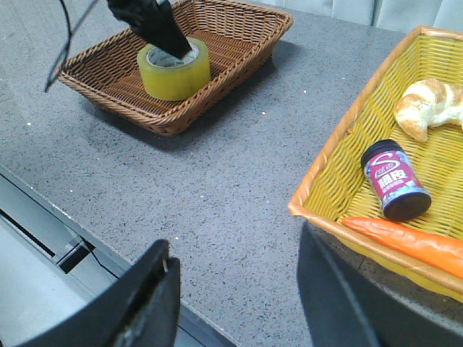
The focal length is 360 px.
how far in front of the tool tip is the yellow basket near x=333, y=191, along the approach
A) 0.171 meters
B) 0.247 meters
B)
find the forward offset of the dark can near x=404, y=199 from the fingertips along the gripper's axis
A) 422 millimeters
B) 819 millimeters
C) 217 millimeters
C)
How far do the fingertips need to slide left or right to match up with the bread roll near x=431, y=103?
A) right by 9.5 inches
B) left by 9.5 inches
A)
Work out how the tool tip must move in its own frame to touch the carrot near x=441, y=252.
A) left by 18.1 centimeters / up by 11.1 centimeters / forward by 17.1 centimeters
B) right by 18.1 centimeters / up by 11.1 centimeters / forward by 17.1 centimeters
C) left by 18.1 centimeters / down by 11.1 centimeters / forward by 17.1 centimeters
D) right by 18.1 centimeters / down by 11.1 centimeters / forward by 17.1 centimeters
D)
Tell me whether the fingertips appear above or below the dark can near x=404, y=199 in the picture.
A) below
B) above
A)
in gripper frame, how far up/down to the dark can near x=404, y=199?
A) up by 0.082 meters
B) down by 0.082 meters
B)
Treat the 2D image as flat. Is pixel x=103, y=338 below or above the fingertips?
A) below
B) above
A)
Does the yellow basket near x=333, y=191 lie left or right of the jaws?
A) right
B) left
A)
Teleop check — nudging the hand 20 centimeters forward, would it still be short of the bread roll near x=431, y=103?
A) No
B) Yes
B)
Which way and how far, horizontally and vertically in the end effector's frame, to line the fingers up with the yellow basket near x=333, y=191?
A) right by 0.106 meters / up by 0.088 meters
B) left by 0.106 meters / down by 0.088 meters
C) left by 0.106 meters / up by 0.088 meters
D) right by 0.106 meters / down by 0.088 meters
D)
